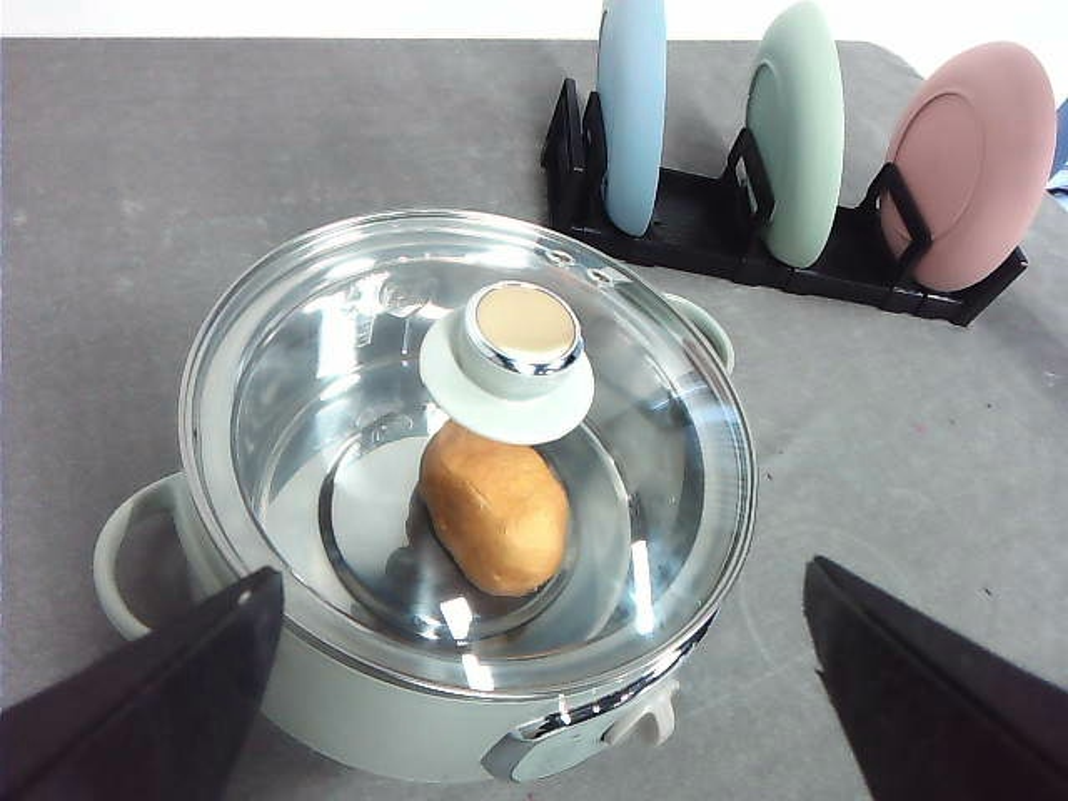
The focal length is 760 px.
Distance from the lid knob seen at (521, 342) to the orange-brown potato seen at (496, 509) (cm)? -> Straight line: 10.0 centimetres.
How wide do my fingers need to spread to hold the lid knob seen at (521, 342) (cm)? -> That'd be about 6.1 centimetres.
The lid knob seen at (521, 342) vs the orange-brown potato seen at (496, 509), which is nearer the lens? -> Pretty sure it's the lid knob.
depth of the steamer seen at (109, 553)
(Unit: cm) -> Looks like 26.6 centimetres.
